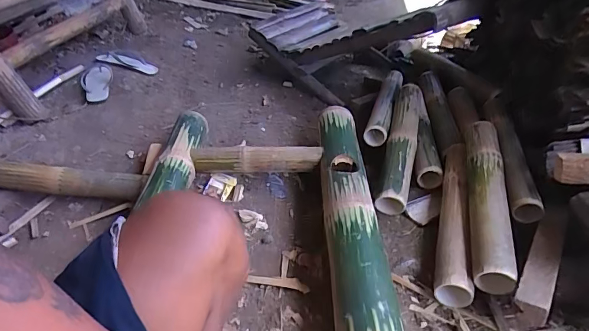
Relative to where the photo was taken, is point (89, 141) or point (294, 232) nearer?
point (294, 232)

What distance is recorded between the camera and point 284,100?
1.567 m

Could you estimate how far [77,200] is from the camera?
0.973 metres

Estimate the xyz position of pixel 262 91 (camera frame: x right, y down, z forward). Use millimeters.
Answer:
(-132, -305, 1591)

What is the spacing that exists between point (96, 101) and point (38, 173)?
0.443m

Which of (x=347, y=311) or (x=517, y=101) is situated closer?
(x=347, y=311)

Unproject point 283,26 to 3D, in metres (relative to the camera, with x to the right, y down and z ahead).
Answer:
(-0.060, -0.743, 2.067)

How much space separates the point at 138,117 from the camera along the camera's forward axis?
4.416 feet

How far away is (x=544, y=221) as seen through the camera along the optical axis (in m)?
0.861

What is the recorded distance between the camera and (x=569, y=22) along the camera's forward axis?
104.1 centimetres

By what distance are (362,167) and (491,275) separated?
367 mm

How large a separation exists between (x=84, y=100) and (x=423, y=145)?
1.180 meters

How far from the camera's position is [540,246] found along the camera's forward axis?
0.797m

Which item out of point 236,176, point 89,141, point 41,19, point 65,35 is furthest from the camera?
point 41,19

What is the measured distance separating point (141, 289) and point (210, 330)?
7.9 cm

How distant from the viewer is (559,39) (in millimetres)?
1120

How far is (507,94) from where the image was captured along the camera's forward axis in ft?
4.221

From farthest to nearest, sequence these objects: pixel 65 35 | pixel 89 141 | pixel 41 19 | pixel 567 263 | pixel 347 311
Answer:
pixel 41 19, pixel 65 35, pixel 89 141, pixel 567 263, pixel 347 311

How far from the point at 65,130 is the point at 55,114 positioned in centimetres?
13.2

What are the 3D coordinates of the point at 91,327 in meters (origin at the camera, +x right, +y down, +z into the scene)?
(-0.122, 0.097, 0.227)

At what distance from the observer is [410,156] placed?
1.059 meters

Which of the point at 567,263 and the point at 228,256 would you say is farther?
the point at 567,263

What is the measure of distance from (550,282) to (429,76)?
1044 mm
